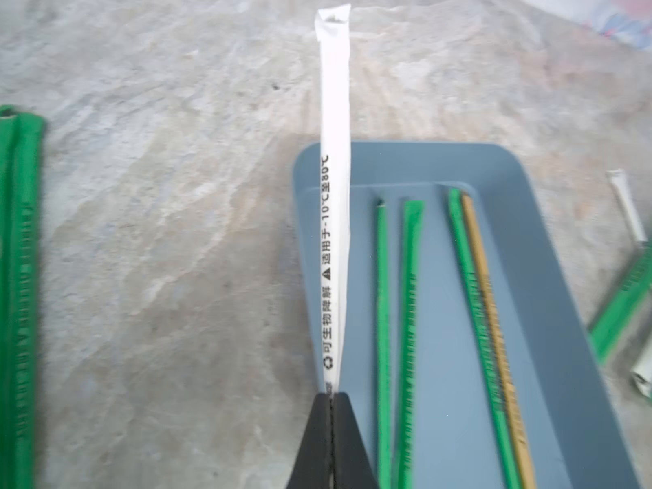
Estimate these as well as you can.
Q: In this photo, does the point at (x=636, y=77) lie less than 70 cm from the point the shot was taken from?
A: Yes.
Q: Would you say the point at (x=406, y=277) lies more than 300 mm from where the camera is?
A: No.
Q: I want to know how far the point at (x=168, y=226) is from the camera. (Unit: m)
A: ~0.174 m.
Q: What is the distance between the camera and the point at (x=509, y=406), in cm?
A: ~18.2 cm.
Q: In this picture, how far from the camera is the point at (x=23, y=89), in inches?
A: ~7.0 in.
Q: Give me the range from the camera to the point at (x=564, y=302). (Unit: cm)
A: ~18.5 cm.
